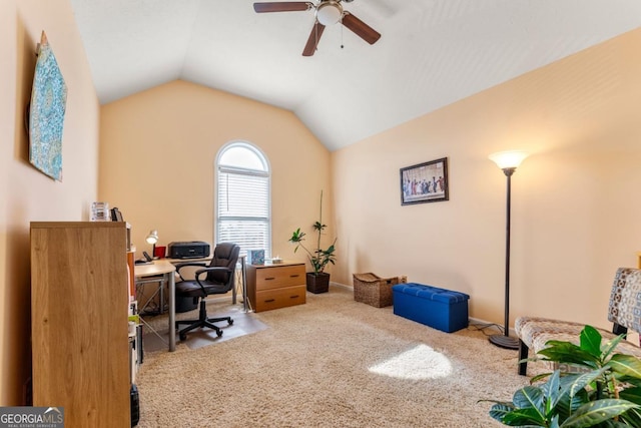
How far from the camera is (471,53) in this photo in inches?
111

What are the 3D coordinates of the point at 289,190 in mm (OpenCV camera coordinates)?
(-539, -406, 4914)

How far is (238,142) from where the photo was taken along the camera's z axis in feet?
14.6

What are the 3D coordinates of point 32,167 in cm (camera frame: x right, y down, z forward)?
(-140, -22, 136)

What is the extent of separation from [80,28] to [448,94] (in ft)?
11.8

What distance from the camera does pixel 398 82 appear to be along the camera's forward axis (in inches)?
138

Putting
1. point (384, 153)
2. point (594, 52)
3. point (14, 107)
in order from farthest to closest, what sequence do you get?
point (384, 153) → point (594, 52) → point (14, 107)

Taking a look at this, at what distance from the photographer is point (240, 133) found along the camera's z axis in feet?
14.6

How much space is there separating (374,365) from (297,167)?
3.56 meters

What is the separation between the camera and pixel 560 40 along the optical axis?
2393 mm

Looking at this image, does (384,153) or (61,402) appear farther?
(384,153)

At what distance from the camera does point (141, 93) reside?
376cm

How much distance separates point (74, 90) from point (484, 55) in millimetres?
3617

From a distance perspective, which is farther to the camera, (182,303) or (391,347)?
(182,303)

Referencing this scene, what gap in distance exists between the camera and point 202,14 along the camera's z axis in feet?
9.06

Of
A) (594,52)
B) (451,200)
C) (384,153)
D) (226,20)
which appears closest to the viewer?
(594,52)

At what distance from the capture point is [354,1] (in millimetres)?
2623

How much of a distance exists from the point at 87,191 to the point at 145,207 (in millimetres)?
963

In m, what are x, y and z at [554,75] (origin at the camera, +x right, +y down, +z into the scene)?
(2.14, -1.26, 2.55)

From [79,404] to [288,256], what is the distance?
3617mm

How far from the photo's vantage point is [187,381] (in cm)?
204

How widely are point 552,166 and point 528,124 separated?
476 mm
